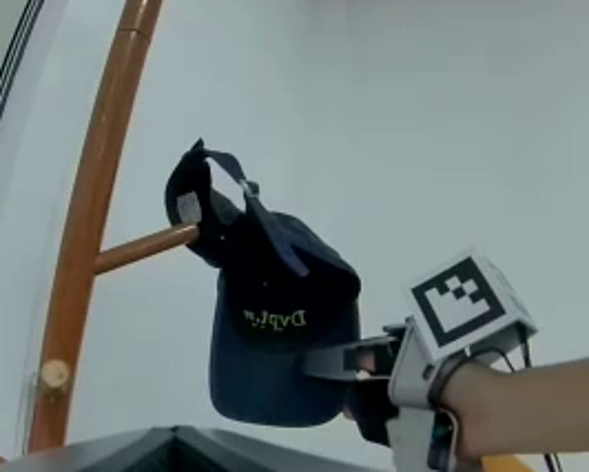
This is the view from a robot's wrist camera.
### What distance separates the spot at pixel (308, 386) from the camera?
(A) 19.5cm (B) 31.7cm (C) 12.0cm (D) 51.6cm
B

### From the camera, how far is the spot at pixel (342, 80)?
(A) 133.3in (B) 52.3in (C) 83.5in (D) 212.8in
B

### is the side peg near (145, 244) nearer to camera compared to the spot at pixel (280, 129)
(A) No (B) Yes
B

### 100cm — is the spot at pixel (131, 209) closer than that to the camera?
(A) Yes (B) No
A

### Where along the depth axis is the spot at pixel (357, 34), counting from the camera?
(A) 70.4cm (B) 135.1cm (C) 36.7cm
B

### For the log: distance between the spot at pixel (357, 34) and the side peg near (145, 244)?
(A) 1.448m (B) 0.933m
A

